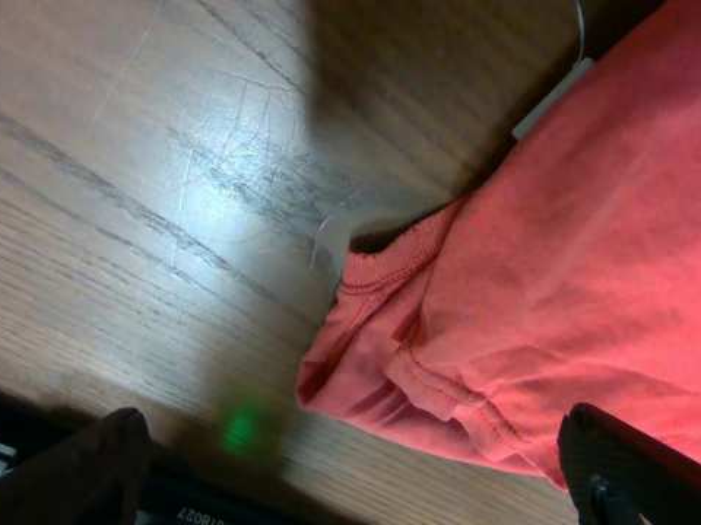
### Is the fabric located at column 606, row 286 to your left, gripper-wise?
no

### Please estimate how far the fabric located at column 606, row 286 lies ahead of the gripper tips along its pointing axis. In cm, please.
7.4 centimetres

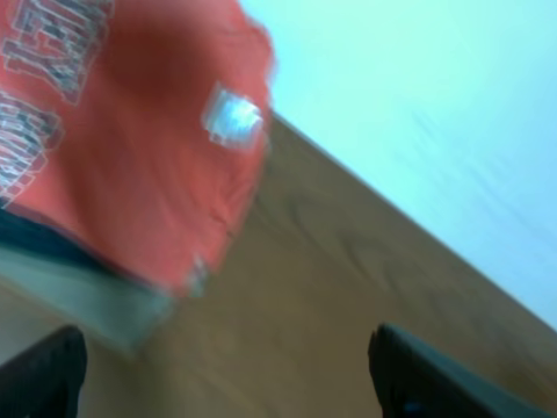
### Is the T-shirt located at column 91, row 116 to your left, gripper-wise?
yes

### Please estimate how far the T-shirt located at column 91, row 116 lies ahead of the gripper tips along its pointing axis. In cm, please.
19.4 centimetres

